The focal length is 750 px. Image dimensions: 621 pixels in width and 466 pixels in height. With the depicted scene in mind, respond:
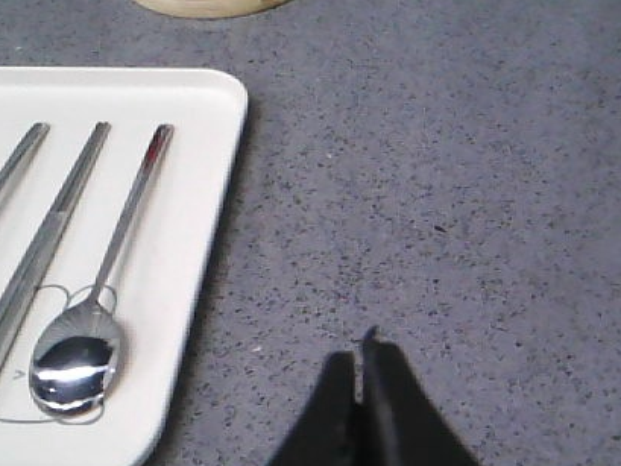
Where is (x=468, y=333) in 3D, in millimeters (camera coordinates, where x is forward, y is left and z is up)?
(325, -69, -44)

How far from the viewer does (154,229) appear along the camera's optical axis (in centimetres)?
38.3

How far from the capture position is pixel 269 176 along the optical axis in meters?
0.405

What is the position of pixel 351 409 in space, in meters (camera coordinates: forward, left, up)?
(0.094, -0.005, -0.022)

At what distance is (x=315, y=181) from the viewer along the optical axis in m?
0.399

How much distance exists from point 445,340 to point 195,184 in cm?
16.1

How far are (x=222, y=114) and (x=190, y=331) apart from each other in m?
0.151

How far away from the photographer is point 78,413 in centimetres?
31.4

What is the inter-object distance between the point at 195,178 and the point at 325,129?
80 mm

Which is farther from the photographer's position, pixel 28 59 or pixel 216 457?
pixel 28 59

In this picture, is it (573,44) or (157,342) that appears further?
(573,44)

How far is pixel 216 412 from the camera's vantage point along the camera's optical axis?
1.018 feet

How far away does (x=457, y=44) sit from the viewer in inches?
18.80

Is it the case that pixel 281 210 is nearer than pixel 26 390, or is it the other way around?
pixel 26 390

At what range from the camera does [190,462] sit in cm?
29.7

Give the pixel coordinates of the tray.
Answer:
(196, 248)

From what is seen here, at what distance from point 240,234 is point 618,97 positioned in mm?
236

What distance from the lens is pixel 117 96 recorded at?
0.460 m
